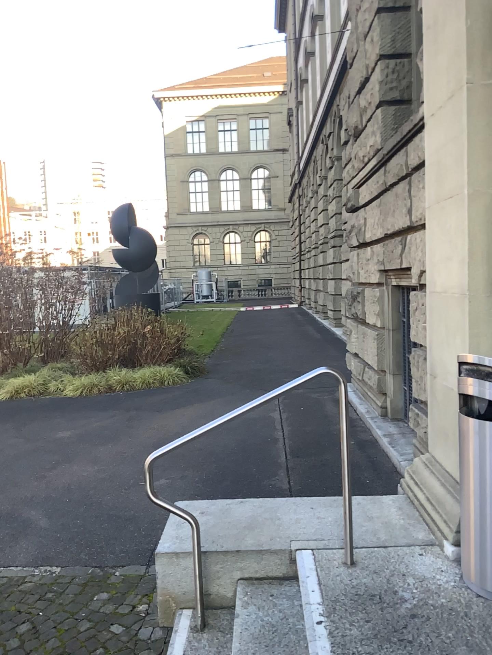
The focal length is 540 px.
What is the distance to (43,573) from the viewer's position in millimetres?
3424

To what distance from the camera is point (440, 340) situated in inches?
118

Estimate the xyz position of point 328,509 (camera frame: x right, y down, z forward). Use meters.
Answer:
(0.48, 1.10, 3.16)

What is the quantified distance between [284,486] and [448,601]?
7.96ft

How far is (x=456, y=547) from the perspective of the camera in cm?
266

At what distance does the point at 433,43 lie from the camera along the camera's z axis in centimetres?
314

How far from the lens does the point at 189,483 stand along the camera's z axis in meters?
4.90

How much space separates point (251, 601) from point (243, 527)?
460 millimetres

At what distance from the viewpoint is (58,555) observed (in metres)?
3.64

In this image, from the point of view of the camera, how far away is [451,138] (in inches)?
108

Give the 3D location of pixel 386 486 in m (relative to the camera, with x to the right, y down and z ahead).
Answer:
(1.18, 1.39, 4.53)

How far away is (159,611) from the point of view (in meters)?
2.94

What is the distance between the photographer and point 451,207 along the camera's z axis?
2816 millimetres

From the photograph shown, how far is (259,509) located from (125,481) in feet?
6.80

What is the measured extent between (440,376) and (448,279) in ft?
1.77

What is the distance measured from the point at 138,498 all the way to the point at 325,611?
2.53 metres

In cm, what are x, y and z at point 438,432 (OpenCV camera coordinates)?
(108, 63, 304)
